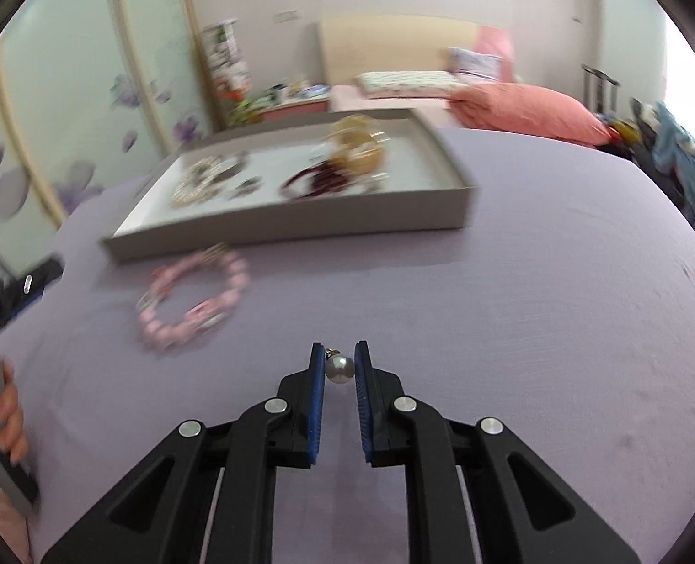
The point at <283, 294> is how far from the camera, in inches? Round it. 7 inches
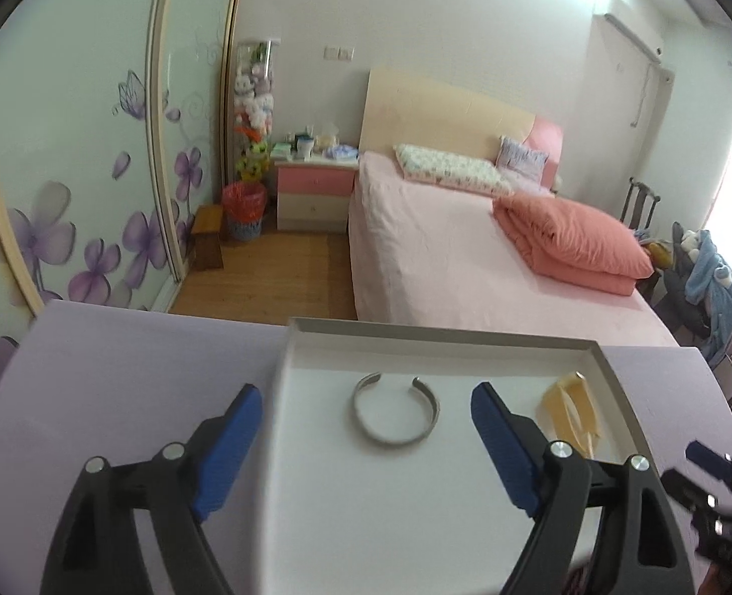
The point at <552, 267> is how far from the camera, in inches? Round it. 41 inches
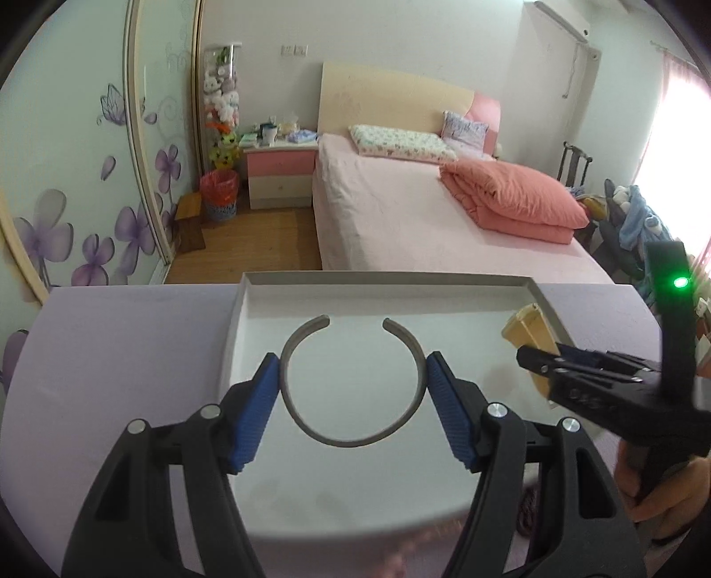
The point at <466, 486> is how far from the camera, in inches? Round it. 6 inches
